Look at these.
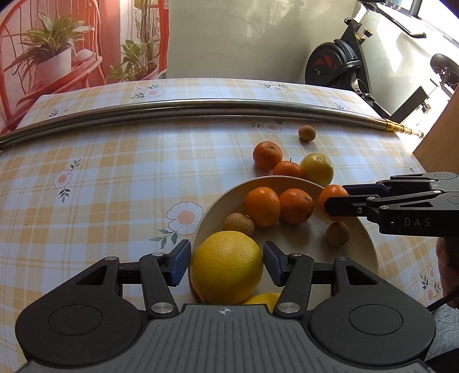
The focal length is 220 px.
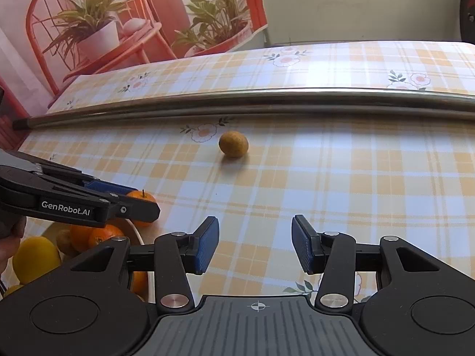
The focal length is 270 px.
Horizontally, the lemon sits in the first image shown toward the right.
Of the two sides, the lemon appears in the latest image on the left.
